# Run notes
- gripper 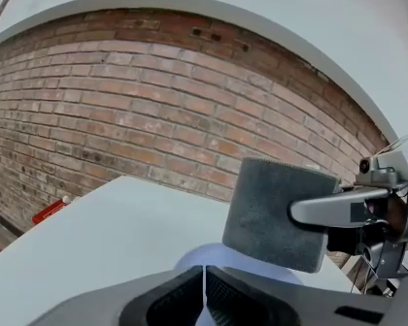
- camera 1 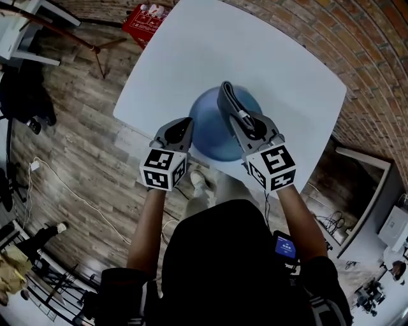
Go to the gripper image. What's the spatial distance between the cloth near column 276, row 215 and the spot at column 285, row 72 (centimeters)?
65.1
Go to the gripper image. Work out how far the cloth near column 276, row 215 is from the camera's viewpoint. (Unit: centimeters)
14.1
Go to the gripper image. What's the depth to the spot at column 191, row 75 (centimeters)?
53.4
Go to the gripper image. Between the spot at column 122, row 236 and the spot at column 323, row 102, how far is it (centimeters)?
89.3
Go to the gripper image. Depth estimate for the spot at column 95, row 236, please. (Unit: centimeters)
21.3
